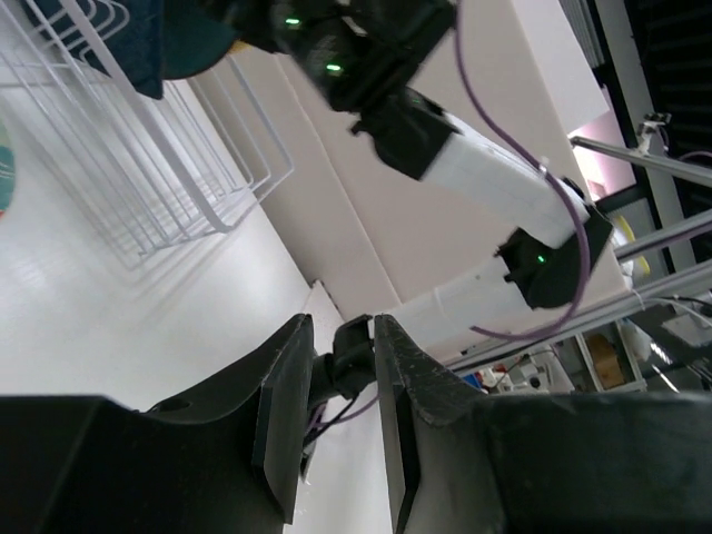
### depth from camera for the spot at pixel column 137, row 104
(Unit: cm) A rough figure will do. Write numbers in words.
Thirty-five centimetres

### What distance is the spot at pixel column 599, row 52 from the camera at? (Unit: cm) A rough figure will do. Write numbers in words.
Three hundred three centimetres

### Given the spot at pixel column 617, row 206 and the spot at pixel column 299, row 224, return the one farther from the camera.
The spot at pixel column 617, row 206

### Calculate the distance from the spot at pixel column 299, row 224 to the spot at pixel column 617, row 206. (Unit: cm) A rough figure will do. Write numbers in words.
Three hundred forty-one centimetres

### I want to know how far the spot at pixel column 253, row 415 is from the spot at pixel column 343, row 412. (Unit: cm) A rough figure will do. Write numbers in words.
Sixty-seven centimetres

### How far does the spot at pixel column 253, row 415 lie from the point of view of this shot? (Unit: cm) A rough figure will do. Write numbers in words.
Seven centimetres

